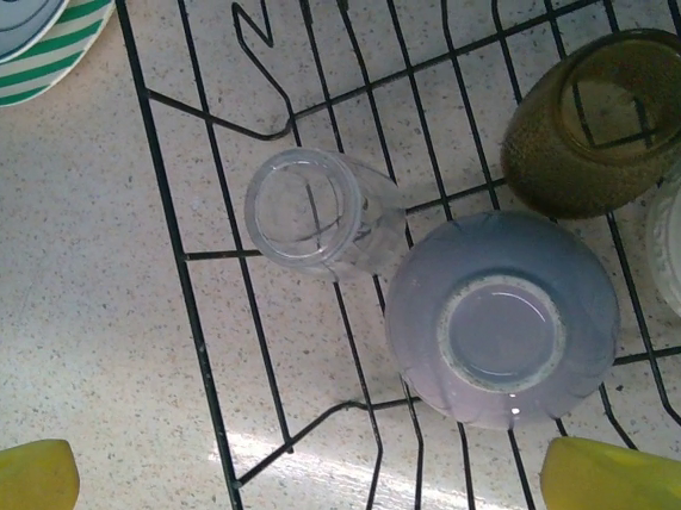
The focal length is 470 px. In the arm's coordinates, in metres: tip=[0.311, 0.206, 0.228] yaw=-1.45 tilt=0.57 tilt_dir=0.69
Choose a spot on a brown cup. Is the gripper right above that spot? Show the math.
Brown cup: at (598, 118)
Spot straight below the gripper: (405, 363)
Error right in the image: about 0.097 m
Error up in the image: about 0.126 m
Image right, in the arm's axes = (cos(yaw), sin(yaw)) = (cos(-1.45), sin(-1.45)) = (0.121, -0.993)
Image up, in the arm's axes = (-sin(yaw), cos(yaw)) = (0.993, 0.121)
Move = error right * image right + error up * image up = 0.097 * (0.121, -0.993) + 0.126 * (0.993, 0.121) = (0.137, -0.081) m
Target = tip + move = (0.311, 0.206) + (0.137, -0.081) = (0.448, 0.125) m
Length of the move = sqrt(0.137^2 + (-0.081)^2) = 0.159 m
Lined up (within 0.02 m)? 0.159 >= 0.02, so no
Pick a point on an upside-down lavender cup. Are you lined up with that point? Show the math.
Upside-down lavender cup: at (502, 316)
Spot straight below the gripper: (405, 363)
Error right in the image: about 0.043 m
Error up in the image: about 0.024 m
Image right, in the arm's axes = (cos(yaw), sin(yaw)) = (cos(-1.45), sin(-1.45)) = (0.121, -0.993)
Image up, in the arm's axes = (-sin(yaw), cos(yaw)) = (0.993, 0.121)
Move = error right * image right + error up * image up = 0.043 * (0.121, -0.993) + 0.024 * (0.993, 0.121) = (0.029, -0.040) m
Target = tip + move = (0.311, 0.206) + (0.029, -0.040) = (0.340, 0.166) m
Length of the move = sqrt(0.029^2 + (-0.040)^2) = 0.049 m
Lined up (within 0.02 m)? 0.049 >= 0.02, so no
